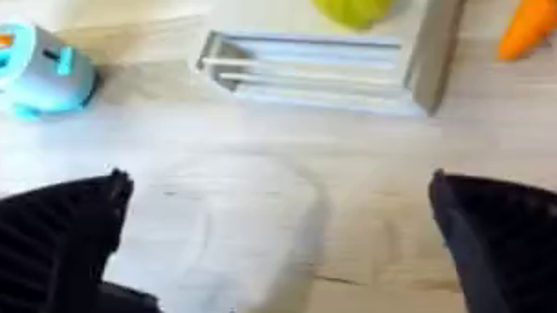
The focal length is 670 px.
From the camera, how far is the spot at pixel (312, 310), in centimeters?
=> The spot at pixel (312, 310) appears at a camera distance of 48.5 cm.
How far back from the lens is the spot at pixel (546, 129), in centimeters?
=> The z-distance from the camera to the spot at pixel (546, 129) is 44.2 cm.
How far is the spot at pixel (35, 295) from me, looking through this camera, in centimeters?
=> From where the picture was taken, the spot at pixel (35, 295) is about 13.3 cm away.
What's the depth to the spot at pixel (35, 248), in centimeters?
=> The estimated depth of the spot at pixel (35, 248) from the camera is 14.6 cm.
